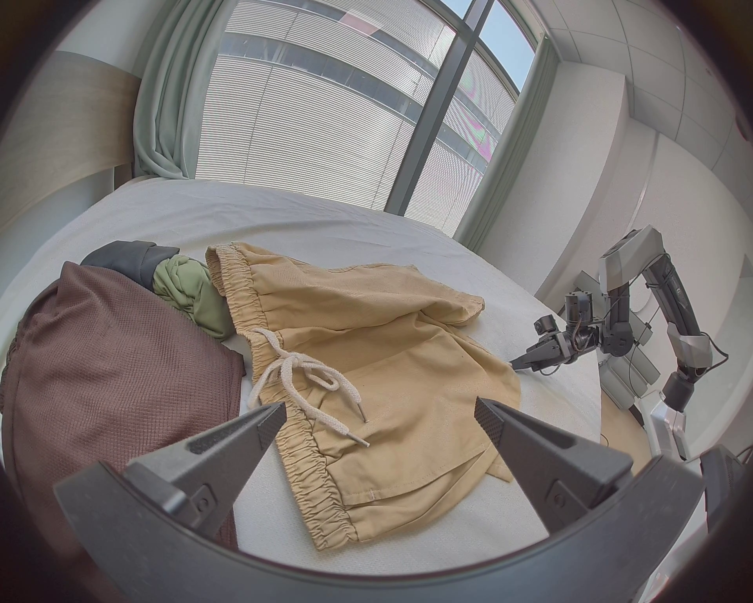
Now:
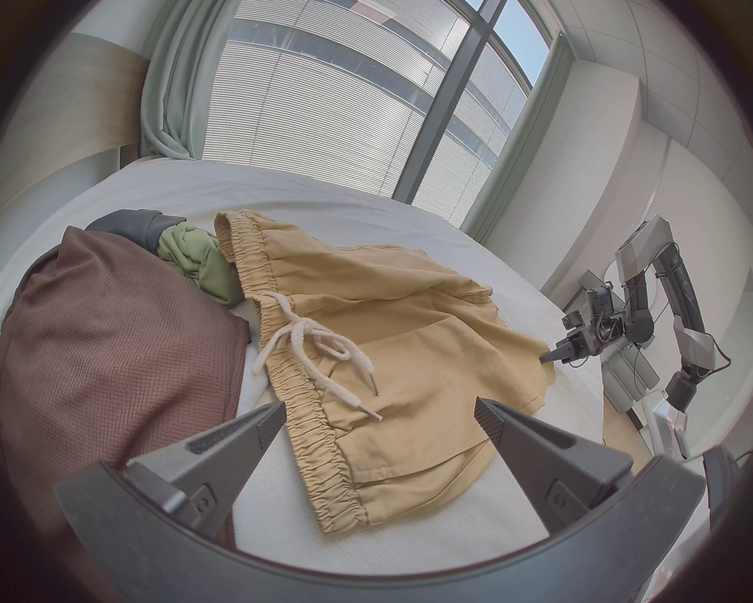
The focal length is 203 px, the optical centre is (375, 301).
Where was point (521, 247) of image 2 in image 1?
[515, 252]
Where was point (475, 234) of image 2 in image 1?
[470, 240]
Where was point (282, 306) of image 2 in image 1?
[271, 343]
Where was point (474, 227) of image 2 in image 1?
[468, 232]
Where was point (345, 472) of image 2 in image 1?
[335, 495]
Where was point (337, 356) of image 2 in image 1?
[326, 387]
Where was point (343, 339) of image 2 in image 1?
[331, 370]
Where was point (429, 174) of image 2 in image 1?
[420, 185]
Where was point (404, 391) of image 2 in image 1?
[392, 416]
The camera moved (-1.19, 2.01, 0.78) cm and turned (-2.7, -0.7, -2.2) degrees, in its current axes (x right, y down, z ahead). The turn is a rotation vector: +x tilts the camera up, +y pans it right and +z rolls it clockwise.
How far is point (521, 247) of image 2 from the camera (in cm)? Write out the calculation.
In image 1: (515, 252)
Lens distortion: too large to triangulate
Depth ≈ 169.9 cm
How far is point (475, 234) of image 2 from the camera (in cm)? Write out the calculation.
In image 1: (470, 240)
Lens distortion: too large to triangulate
Depth ≈ 182.1 cm
